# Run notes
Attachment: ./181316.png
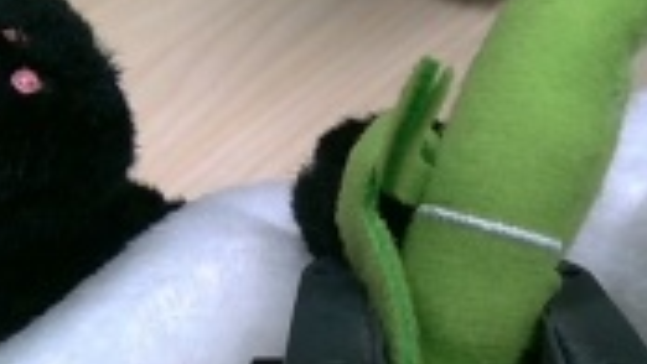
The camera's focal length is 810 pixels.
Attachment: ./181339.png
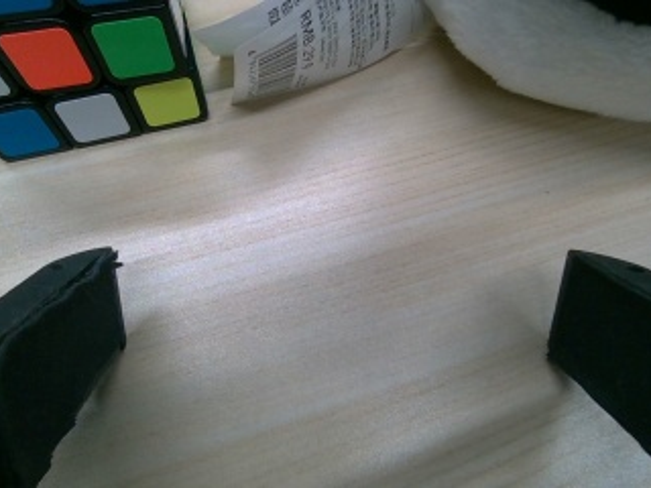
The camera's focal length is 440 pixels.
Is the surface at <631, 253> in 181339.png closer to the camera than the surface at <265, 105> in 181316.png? Yes.
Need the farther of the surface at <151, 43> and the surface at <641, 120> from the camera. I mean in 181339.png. surface at <641, 120>
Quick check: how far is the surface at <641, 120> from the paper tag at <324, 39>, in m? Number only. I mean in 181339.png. 0.11
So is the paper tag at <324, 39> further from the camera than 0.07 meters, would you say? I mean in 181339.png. Yes.
